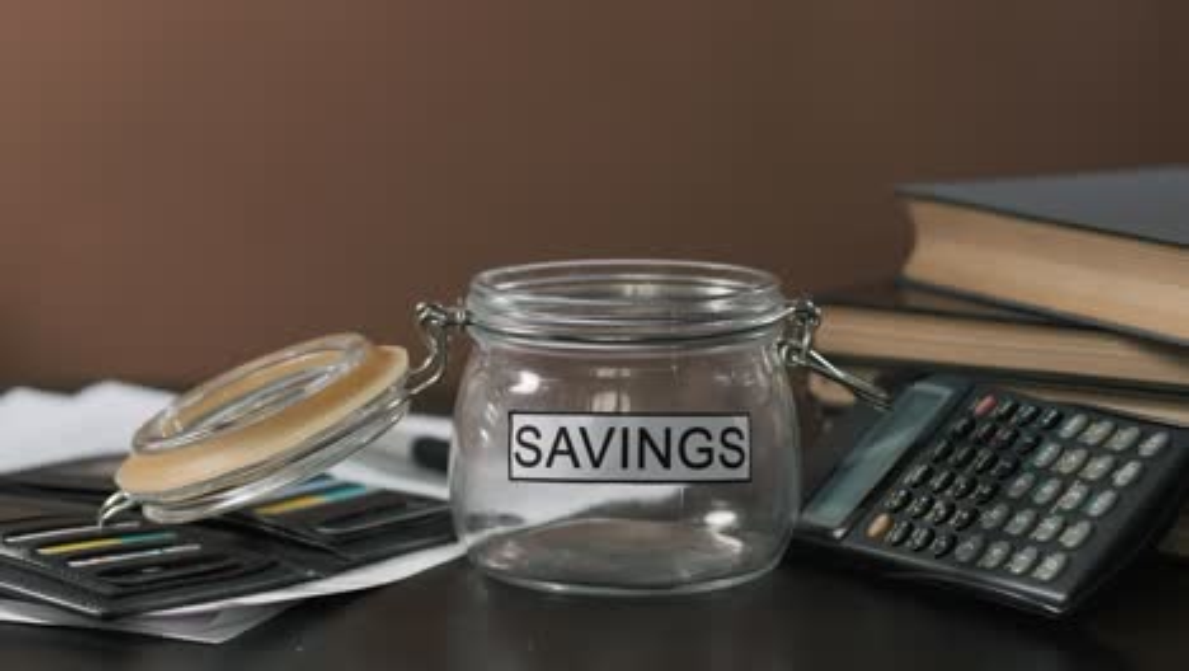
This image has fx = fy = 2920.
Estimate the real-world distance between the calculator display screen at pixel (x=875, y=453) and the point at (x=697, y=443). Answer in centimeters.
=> Roughly 8.3 centimeters.
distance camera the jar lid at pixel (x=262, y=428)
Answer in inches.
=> Roughly 33.5 inches.
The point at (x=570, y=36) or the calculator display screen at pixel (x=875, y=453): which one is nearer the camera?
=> The calculator display screen at pixel (x=875, y=453).
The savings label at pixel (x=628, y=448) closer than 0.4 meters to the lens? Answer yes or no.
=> No.
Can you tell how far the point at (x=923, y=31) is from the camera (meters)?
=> Roughly 1.181 meters.
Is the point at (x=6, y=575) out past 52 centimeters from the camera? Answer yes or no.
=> Yes.
